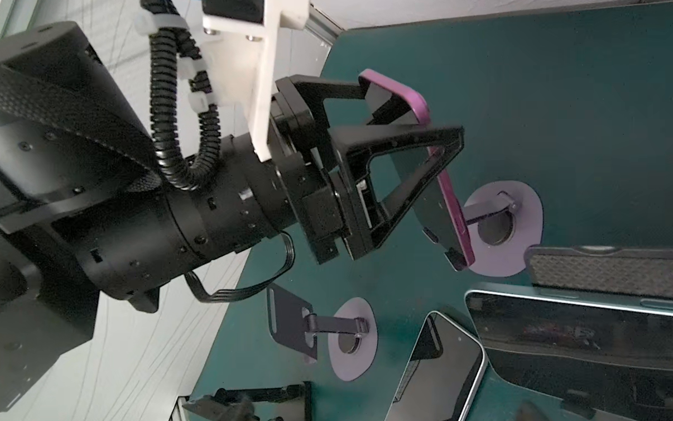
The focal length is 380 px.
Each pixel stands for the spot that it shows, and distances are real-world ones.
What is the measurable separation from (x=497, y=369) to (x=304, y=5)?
21.6 centimetres

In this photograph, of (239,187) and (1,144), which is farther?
(239,187)

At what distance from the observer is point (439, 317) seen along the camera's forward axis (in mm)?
343

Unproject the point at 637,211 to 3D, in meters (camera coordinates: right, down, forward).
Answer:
(0.213, 0.001, 0.242)

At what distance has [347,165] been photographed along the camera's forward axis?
0.172 metres

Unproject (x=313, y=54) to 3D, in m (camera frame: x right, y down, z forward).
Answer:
(-0.037, -0.276, 0.717)

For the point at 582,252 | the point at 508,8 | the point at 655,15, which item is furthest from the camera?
the point at 508,8

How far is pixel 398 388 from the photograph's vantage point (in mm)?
361

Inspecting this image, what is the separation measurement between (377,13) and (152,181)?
49.1 centimetres

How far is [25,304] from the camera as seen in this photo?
17.8cm

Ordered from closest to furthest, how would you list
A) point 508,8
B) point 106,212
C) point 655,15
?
point 106,212 → point 655,15 → point 508,8

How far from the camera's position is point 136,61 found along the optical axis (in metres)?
0.606

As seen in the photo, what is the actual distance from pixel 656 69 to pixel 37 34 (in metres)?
0.373

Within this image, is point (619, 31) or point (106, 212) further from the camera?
point (619, 31)

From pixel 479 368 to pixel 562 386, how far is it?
11.2cm

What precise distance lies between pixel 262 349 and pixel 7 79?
0.509 meters

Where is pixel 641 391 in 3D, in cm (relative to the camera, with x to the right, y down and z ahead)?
(14.1, 7.8, 15.8)

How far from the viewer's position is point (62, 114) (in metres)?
0.156

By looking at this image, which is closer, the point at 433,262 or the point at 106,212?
the point at 106,212

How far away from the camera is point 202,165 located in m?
0.186

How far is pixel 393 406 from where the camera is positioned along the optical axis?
1.185ft

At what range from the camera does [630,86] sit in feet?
0.878

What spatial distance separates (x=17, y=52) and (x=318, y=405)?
0.418 m
